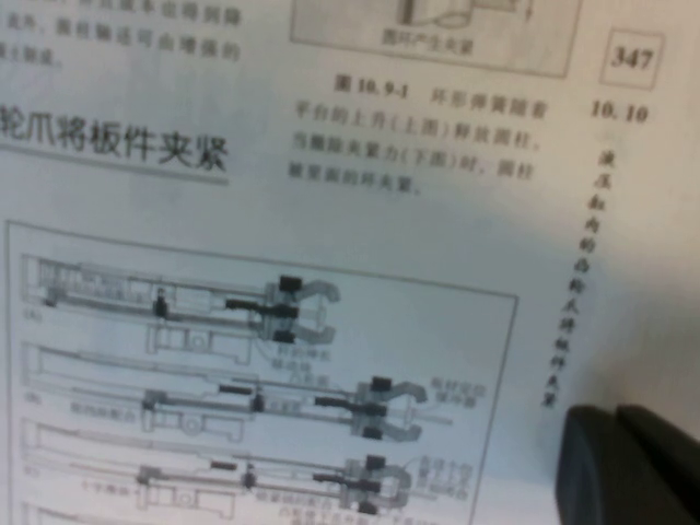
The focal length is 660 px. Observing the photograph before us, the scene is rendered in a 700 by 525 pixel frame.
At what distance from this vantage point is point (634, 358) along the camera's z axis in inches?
5.05

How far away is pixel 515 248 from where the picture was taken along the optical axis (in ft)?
0.405

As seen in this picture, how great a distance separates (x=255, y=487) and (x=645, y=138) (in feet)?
0.323

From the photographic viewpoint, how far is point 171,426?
0.434 feet

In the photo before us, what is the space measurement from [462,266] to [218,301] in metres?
0.046

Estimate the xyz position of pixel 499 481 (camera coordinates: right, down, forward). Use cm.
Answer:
(3.1, 4.2, 13.7)

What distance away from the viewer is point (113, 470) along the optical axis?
0.449ft

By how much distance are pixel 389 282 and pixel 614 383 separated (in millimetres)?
48

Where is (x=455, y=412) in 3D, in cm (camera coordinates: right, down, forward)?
(2.2, 2.7, 13.3)

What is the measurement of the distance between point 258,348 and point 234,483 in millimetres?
29

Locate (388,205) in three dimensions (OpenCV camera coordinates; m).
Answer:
(0.007, -0.013, 0.122)

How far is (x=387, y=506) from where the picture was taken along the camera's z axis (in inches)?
5.49

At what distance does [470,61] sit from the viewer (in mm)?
114

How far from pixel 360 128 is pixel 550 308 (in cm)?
5.0

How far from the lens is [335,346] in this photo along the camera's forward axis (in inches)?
5.15

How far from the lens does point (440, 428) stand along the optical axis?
13.4cm

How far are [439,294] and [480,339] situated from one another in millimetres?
12

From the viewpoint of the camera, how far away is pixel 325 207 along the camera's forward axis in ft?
0.402
